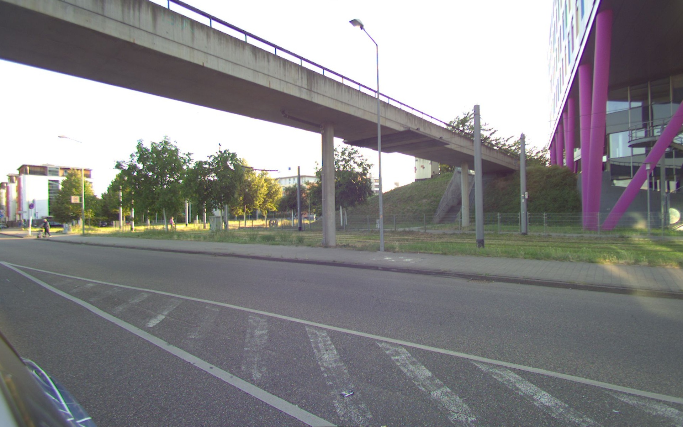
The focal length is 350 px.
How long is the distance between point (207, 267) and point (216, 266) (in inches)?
13.0

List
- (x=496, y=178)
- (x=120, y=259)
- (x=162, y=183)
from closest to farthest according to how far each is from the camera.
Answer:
(x=120, y=259), (x=162, y=183), (x=496, y=178)

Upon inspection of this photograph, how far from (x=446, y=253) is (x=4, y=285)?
1246 centimetres

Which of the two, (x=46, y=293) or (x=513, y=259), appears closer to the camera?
(x=46, y=293)

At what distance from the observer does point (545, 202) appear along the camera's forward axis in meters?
31.7

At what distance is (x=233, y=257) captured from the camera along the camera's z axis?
14478 mm

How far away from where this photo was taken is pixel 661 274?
8183mm

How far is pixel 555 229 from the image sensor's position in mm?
25898

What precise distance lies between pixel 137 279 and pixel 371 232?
21.5 m

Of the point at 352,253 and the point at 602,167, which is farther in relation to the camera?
the point at 602,167

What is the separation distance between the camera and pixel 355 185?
3352cm

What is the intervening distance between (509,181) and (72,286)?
3847cm

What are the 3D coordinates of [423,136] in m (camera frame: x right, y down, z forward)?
(5.06, -4.29, 20.59)

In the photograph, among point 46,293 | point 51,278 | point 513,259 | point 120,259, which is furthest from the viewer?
point 120,259

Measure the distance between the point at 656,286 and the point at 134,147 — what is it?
1255 inches

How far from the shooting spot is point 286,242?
20917 millimetres

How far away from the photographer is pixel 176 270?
10.4 m

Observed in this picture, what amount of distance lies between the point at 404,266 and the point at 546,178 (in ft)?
99.5

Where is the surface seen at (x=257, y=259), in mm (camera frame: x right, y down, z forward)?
(-3057, 1781, 13697)

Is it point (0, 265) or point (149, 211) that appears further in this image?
point (149, 211)

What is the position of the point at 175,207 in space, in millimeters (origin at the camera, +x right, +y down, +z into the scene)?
(-12562, -337, 27704)

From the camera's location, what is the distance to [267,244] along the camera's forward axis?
18709 millimetres

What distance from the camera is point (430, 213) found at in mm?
38629
